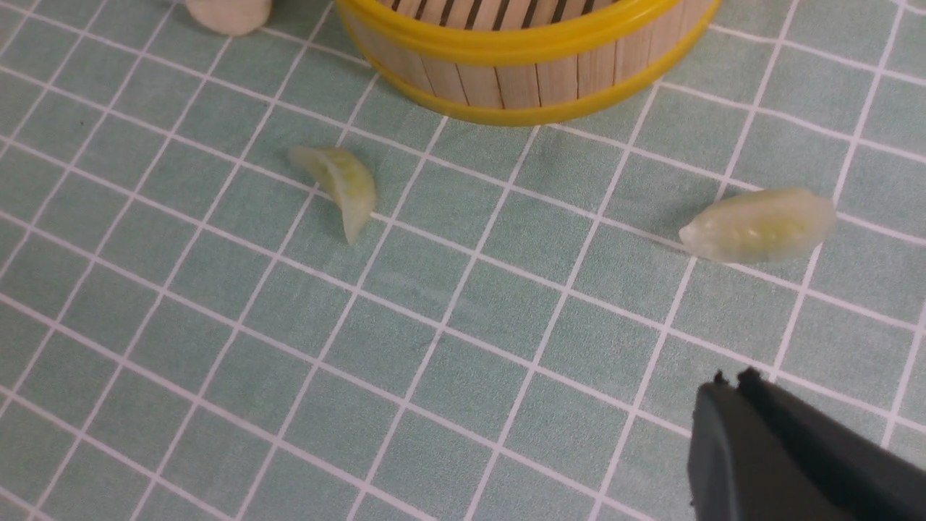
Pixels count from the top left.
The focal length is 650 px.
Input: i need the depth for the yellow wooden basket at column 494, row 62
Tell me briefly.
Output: Somewhere near 29.4 cm.
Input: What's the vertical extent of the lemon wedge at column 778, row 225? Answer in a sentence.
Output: I'd say 3.0 cm.
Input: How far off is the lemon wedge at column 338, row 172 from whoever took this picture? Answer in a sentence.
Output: I'd estimate 32.6 cm.
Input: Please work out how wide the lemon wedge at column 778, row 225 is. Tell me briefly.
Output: 3.2 cm
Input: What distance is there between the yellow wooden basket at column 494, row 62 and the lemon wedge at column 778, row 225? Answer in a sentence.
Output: It comes to 14.3 cm.
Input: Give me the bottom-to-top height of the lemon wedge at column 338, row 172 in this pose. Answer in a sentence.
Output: It's 2.5 cm tall.
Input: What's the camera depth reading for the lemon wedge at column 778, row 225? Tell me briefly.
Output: Roughly 28.5 cm.
